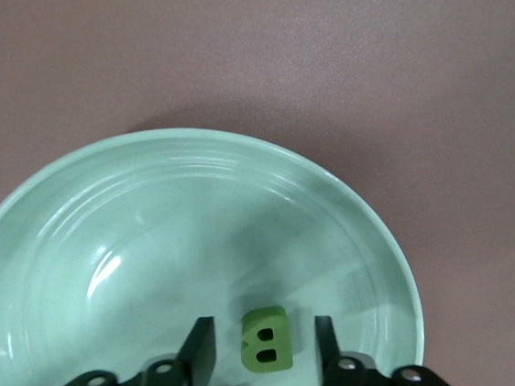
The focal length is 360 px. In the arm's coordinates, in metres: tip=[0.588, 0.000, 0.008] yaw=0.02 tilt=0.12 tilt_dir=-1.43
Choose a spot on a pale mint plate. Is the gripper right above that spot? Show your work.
Pale mint plate: pixel (151, 231)
Spot straight below the gripper: (263, 330)
Offset right in the image: about -0.050 m
Offset up in the image: about 0.048 m
Image right, in the arm's axes = (cos(yaw), sin(yaw)) = (cos(0.02), sin(0.02)) = (1.000, 0.020)
Image up, in the arm's axes = (-sin(yaw), cos(yaw)) = (-0.020, 1.000)
Move = offset right * image right + offset up * image up = -0.050 * (1.000, 0.020) + 0.048 * (-0.020, 1.000) = (-0.051, 0.047) m
Goal = tip + move = (0.588, 0.000) + (-0.051, 0.047) = (0.537, 0.047) m
Distance to move = sqrt((-0.051)^2 + 0.047^2) = 0.069 m
Lined up (within 0.02 m)? 0.069 >= 0.02, so no
